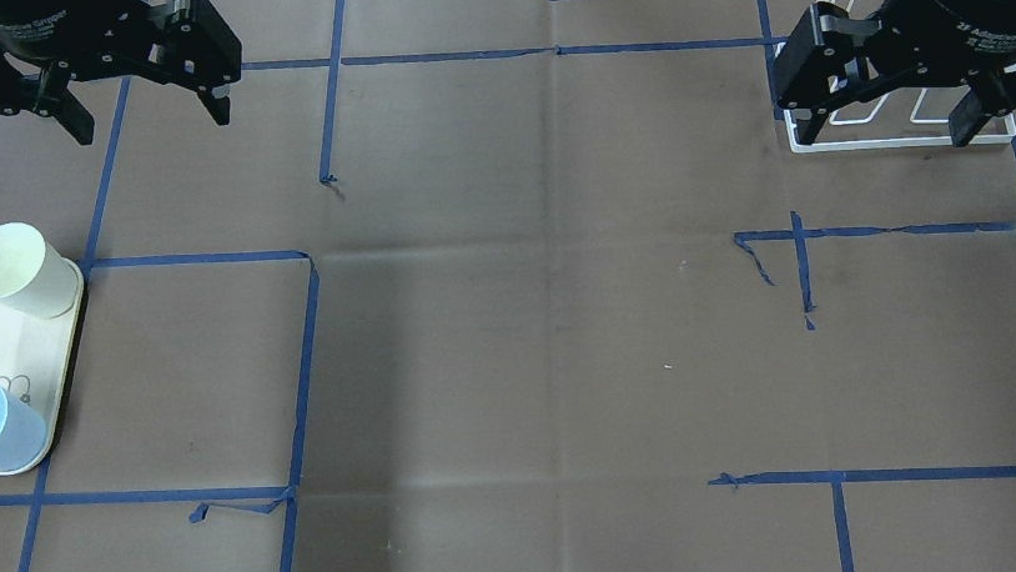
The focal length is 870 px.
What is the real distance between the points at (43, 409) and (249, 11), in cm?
49.9
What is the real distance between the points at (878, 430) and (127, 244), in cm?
76.5
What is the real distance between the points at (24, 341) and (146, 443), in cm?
17.7
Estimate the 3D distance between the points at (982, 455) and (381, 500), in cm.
54.0
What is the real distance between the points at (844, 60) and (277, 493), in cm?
60.9
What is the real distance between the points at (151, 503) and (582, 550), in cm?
39.5
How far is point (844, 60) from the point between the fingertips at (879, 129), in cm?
7.5
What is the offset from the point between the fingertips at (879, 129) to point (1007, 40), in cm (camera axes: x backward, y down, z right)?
14.2, -1.8, 0.0
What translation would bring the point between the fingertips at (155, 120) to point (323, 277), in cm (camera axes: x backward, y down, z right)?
-30.0, 11.2, 4.0
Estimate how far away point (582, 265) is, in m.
0.874
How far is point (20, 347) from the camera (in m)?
0.869
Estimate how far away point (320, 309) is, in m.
0.869
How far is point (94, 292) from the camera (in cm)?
89.3
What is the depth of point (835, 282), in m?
0.853
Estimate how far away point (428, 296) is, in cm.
86.9
